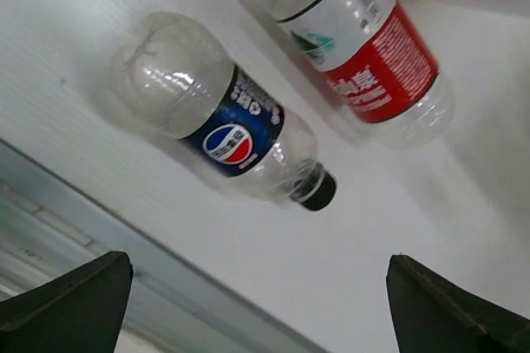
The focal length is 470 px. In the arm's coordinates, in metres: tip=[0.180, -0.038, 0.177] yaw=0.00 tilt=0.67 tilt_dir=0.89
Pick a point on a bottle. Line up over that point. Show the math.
Bottle: at (181, 87)
Spot straight below the gripper: (145, 147)
Offset right in the picture ≈ 0.010 m
Offset up in the picture ≈ 0.043 m
Picture right, in the arm's axes = (cos(yaw), sin(yaw)) = (cos(0.00), sin(0.00)) = (1.000, 0.000)
Picture up, in the arm's axes = (-sin(yaw), cos(yaw)) = (0.000, 1.000)
Move = offset right × picture right + offset up × picture up = 0.010 × (1.000, 0.000) + 0.043 × (0.000, 1.000) = (0.010, 0.043) m
New position = tip + move = (0.180, -0.038) + (0.010, 0.043) = (0.190, 0.005) m
Distance to move = √(0.010² + 0.043²) = 0.044 m
Lined up to begin with (within 0.02 m)? 0.044 ≥ 0.02, so no
